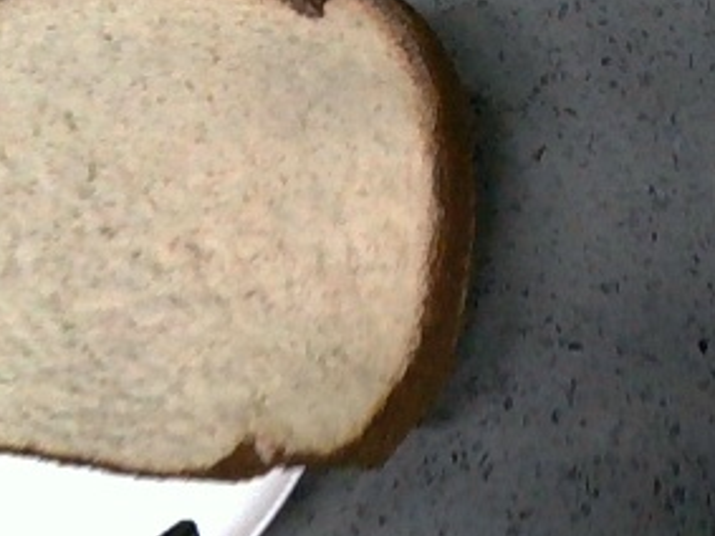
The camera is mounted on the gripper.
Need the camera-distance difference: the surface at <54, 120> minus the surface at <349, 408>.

About 2.0 inches

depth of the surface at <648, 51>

About 8.2 inches

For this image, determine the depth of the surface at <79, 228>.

About 8.8 inches

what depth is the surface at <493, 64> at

About 8.7 inches

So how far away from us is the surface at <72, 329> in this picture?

About 8.6 inches

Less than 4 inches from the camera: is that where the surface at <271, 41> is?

No

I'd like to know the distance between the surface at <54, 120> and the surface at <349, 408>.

About 3.9 inches

